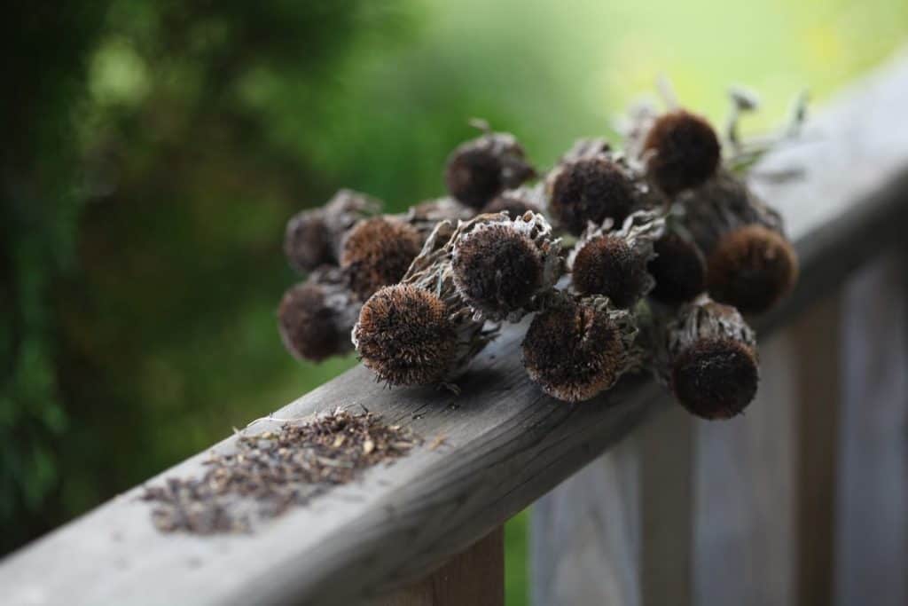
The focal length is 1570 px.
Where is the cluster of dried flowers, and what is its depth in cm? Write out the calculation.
Position in the image: (558, 263)
Opposite edges: (281, 300), (790, 245)
Size in pixels = sqrt((790 - 281)^2 + (300 - 245)^2) = 512 px
True size ≈ 13.2 cm
Distance = focal length * true size / size in pixels = 1570 * 13.2 / 512 = 40.5 cm
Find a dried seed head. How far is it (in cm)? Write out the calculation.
Position in the image: (712, 360)
Opposite edges: (702, 299), (723, 418)
Size in pixels = sqrt((723 - 702)^2 + (418 - 299)^2) = 121 px
True size ≈ 3.0 cm
Distance = focal length * true size / size in pixels = 1570 * 3.0 / 121 = 38.9 cm
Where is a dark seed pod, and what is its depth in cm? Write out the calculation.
Position in the image: (421, 320)
Opposite edges: (395, 384), (456, 230)
Size in pixels = sqrt((456 - 395)^2 + (384 - 230)^2) = 166 px
True size ≈ 3.9 cm
Distance = focal length * true size / size in pixels = 1570 * 3.9 / 166 = 36.9 cm
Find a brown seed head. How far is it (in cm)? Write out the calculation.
Position in the image: (574, 350)
Opposite edges: (523, 348), (626, 355)
Size in pixels = sqrt((626 - 523)^2 + (355 - 348)^2) = 103 px
True size ≈ 2.4 cm
Distance = focal length * true size / size in pixels = 1570 * 2.4 / 103 = 36.6 cm
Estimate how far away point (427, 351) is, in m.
0.369
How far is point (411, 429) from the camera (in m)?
0.365
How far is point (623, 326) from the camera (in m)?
0.382
